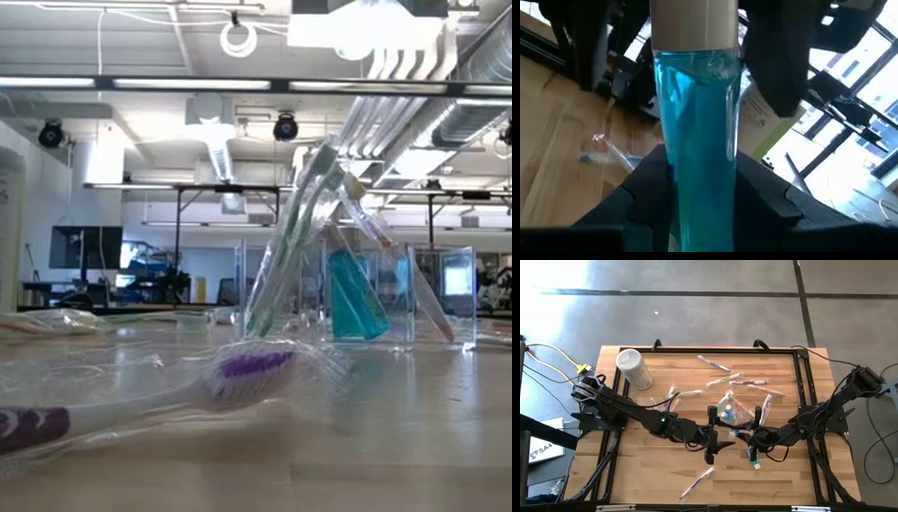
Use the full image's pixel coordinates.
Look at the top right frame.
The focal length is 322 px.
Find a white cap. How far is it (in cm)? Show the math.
Position in the image: (694, 3)
Opposite edges: (650, 7), (737, 7)
Size in pixels = 737 - 650 = 87 px
Physical size: about 2.3 cm
Distance from the camera = focal length * physical size / size in pixels = 322 * 2.3 / 87 = 8.5 cm
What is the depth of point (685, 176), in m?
0.09
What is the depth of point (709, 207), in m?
0.09
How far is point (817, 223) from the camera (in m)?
0.06
